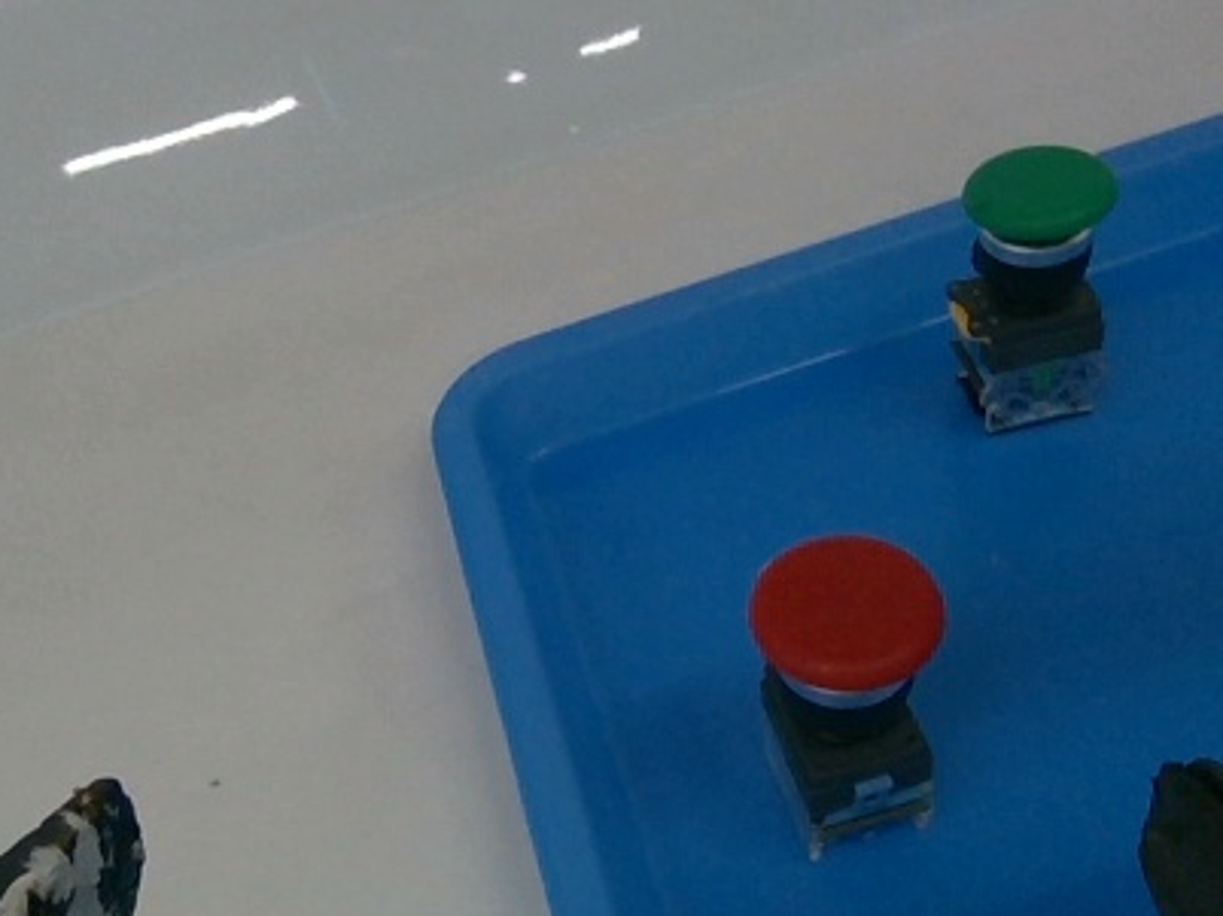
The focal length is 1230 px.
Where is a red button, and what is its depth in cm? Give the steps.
Pixel: (844, 610)
Edge pixels: (749, 614), (944, 614)
Size in the image = 944 - 749 = 195 px
Real size ≈ 3.7 cm
Distance = focal length · real size / size in the image = 1230 · 3.7 / 195 = 23.3 cm
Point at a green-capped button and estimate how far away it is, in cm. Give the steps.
Pixel: (1035, 193)
Edge pixels: (962, 196), (1114, 196)
Size in the image = 1114 - 962 = 152 px
Real size ≈ 3.7 cm
Distance = focal length · real size / size in the image = 1230 · 3.7 / 152 = 29.9 cm
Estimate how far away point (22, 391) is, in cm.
50.1
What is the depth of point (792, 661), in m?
0.235
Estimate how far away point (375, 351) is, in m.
0.463
